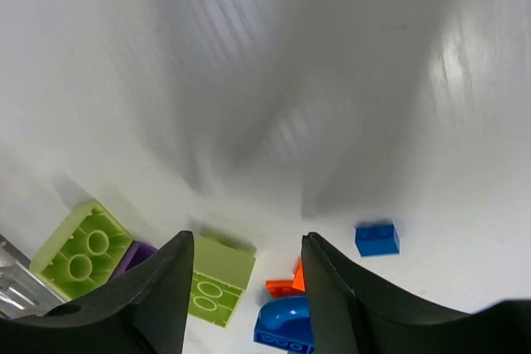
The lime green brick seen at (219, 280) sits 6.7 in from the camera.
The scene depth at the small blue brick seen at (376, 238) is 5.8 in.
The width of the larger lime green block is 1.8 in.
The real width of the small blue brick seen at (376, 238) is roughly 0.7 in.
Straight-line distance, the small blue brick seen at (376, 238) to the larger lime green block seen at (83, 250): 5.6 in.
